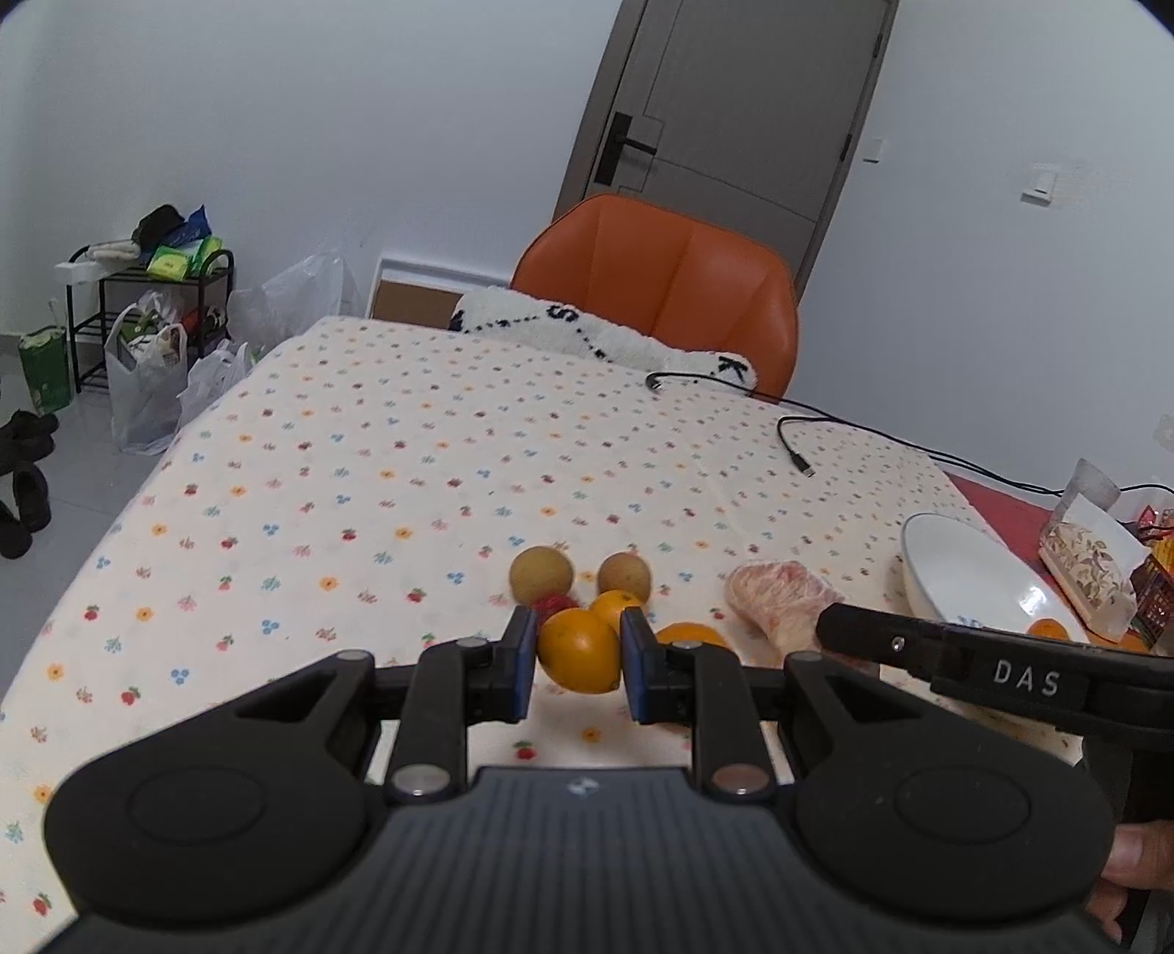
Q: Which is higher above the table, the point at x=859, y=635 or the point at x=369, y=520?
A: point at x=859, y=635
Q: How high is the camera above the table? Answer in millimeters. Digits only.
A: 167
